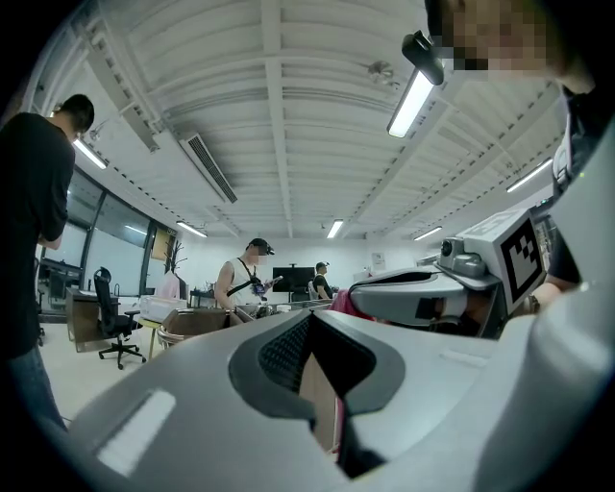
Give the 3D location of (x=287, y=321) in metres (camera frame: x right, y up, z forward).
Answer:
(-0.014, -0.053, 0.083)

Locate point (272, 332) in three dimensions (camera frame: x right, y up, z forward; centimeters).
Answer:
(-2.0, -5.2, 6.9)

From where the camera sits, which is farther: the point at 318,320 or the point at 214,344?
the point at 318,320

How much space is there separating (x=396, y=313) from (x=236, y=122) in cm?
227.4

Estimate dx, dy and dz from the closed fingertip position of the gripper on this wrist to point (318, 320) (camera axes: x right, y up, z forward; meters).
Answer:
(-0.002, -0.005, -0.016)

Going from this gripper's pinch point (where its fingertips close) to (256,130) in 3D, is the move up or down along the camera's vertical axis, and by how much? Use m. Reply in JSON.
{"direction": "up", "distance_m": 1.478}

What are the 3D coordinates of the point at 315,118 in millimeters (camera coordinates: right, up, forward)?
(68, 1466, 1483)

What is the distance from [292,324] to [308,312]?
1.9 cm

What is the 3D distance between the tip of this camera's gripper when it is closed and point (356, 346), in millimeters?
52

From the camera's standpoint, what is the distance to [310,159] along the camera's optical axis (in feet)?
6.802

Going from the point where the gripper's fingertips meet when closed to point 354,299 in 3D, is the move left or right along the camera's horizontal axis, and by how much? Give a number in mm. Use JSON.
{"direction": "right", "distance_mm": 30}

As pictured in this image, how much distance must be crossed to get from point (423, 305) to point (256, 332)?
113mm

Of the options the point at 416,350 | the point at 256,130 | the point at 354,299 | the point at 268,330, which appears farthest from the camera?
the point at 256,130

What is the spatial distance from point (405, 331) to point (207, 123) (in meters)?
2.441

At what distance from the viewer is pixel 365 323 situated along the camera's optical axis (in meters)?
0.077

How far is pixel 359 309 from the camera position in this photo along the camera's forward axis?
11.2cm

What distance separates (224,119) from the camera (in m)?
1.368

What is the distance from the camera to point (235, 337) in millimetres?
61

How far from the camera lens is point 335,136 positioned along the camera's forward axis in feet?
5.662

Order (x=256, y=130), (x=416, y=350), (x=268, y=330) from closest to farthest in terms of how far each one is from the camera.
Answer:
(x=416, y=350) → (x=268, y=330) → (x=256, y=130)

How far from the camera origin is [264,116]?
1437 millimetres

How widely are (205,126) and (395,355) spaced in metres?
2.475

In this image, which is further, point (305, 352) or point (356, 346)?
point (305, 352)

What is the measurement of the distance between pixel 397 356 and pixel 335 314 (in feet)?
0.170

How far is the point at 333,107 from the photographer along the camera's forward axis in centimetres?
134.0

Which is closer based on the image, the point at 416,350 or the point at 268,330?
the point at 416,350

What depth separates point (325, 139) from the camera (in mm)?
1772
